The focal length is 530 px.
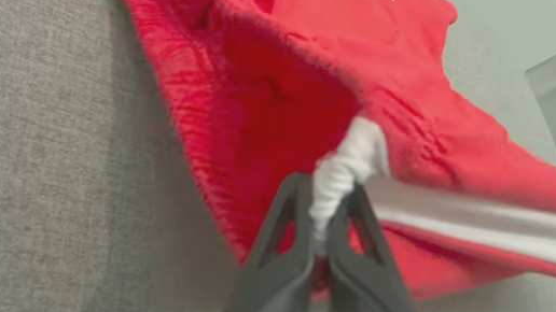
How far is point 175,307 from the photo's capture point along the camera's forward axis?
0.152 meters

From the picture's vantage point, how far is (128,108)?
162mm

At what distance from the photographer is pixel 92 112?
0.153 meters

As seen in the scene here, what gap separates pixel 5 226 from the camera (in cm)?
12.7

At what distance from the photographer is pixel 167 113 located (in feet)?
0.564

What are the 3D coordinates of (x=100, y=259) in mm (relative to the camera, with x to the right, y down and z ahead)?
(-47, 27, 141)

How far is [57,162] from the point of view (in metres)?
0.141

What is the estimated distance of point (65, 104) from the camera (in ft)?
0.484

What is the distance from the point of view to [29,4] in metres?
0.151

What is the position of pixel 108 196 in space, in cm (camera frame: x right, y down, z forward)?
(-4.7, 1.1, 14.8)

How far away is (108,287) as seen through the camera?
0.140m

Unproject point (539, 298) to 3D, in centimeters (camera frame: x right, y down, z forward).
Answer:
(18.4, 10.1, 36.2)
